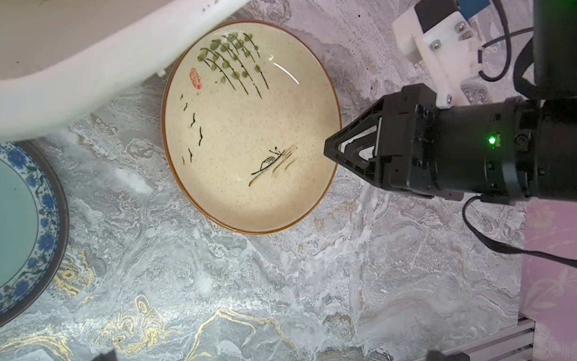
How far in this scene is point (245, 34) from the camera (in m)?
0.280

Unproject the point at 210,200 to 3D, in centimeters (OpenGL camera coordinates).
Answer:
(-7.3, -1.7, -28.8)

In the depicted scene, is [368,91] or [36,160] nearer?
[36,160]

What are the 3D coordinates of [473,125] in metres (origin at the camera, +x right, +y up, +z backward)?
(0.116, 0.032, -0.208)

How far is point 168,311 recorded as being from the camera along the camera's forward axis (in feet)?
0.914

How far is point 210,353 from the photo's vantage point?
300mm

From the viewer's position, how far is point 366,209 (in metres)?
0.396

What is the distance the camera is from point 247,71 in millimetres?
299

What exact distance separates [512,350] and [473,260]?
21.8 centimetres

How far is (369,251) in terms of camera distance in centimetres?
40.1

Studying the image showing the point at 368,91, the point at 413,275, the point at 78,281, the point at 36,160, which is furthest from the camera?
the point at 413,275

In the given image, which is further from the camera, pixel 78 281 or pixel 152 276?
pixel 152 276

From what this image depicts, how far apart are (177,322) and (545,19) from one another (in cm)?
32.2

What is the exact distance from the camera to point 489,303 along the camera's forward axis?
54.5cm

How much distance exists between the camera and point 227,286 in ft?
1.006

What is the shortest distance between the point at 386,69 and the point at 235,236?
267mm

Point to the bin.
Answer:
(19, 75)

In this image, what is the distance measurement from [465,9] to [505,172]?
11.2 cm
